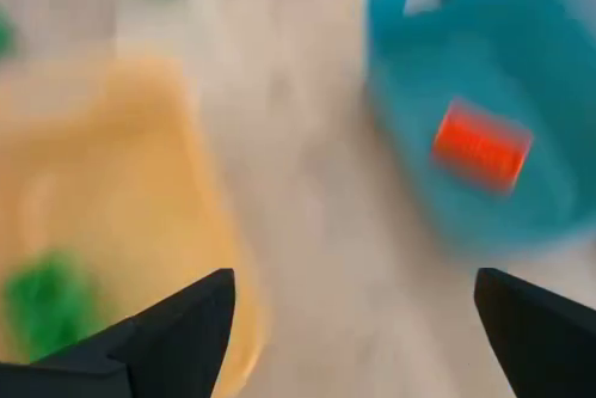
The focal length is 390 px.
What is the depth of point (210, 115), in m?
0.30
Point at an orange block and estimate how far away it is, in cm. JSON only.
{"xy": [481, 145], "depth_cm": 27.8}
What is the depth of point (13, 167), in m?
0.24
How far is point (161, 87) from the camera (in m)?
0.24
